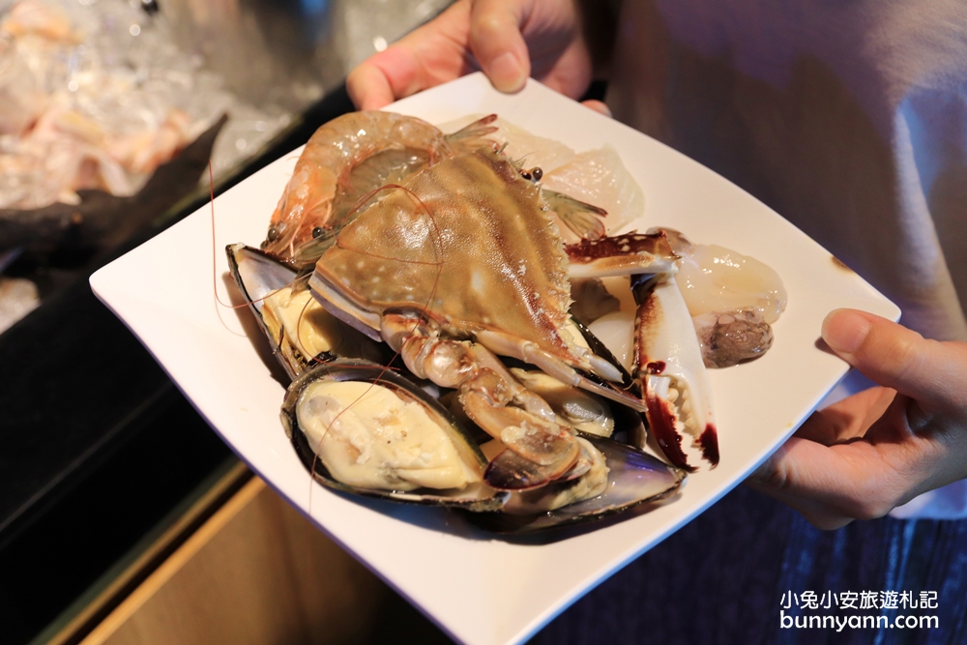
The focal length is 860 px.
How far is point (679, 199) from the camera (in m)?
0.41
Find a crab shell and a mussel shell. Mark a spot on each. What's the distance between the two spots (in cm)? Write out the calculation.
Crab shell: pixel (460, 264), depth: about 32.6 cm
Mussel shell: pixel (413, 392), depth: about 30.8 cm
Gap across the image: about 4.9 cm
Depth gap = 32.6 - 30.8 = 1.8 cm
Distance = sqrt(gap across the image^2 + depth gap^2) = sqrt(4.9^2 + 1.8^2) = 5.2 cm
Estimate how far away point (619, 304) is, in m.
0.37
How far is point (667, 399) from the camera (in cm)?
32.6
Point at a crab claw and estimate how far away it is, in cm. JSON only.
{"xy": [672, 375], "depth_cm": 32.9}
